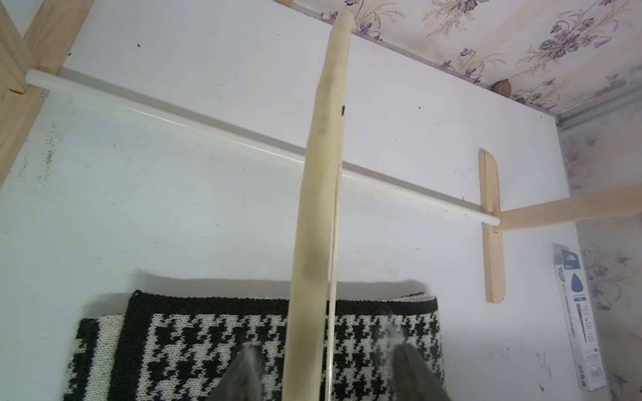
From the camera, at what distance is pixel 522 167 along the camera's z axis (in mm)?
571

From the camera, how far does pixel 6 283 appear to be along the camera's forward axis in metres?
0.264

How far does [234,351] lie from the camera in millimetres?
298

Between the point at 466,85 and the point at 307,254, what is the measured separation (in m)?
0.574

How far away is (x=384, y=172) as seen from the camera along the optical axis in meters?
0.438

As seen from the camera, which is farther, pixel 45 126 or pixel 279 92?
pixel 279 92

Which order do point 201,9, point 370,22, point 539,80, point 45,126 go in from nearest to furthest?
point 45,126 < point 201,9 < point 370,22 < point 539,80

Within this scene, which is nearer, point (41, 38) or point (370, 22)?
point (41, 38)

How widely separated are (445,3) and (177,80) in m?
0.393

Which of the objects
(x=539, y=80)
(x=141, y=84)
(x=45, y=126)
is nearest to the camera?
(x=45, y=126)

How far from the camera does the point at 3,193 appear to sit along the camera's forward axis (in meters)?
0.273

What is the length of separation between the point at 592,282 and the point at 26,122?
923mm

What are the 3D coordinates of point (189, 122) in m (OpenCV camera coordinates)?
(-0.140, -0.078, 0.338)

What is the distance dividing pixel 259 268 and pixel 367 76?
302 millimetres

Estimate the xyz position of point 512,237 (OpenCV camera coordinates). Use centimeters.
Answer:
(31.5, 5.6, 51.8)

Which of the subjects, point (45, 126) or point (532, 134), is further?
point (532, 134)

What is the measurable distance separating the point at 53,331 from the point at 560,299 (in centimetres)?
67.9

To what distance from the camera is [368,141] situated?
1.443ft

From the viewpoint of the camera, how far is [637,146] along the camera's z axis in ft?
1.966

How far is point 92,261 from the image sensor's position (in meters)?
0.289

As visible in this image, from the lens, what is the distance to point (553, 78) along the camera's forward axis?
600mm

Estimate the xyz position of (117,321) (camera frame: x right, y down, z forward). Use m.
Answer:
(-0.165, 0.091, 0.269)

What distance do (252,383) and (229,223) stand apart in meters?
0.268
